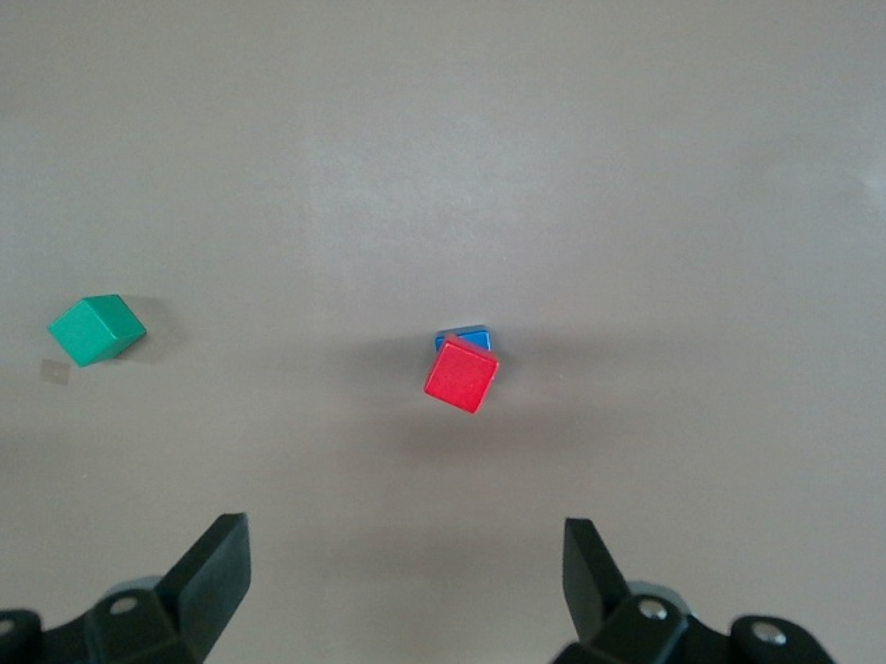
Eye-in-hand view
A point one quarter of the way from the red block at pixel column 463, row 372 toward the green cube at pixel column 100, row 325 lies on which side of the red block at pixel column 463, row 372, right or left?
left

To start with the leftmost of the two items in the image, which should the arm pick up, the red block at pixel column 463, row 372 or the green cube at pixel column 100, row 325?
the green cube

